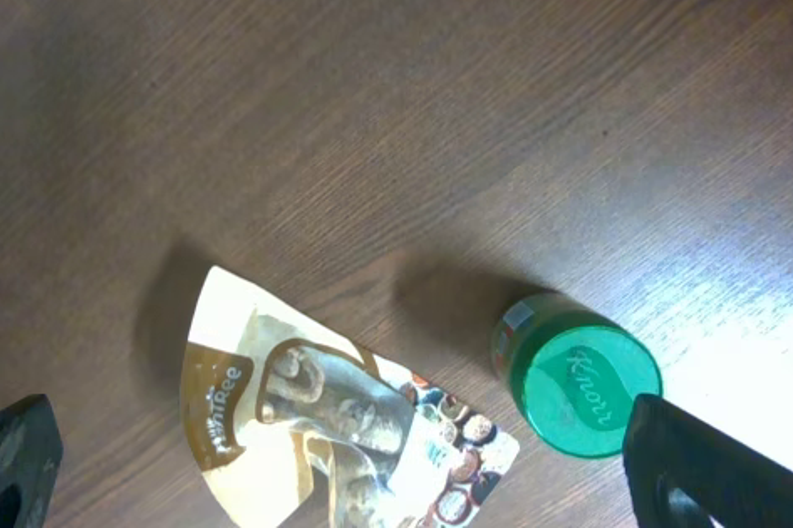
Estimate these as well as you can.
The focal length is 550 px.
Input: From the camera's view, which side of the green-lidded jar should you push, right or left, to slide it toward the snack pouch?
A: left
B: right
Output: B
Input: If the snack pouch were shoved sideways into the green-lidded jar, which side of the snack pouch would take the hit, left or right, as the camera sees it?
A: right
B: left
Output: A
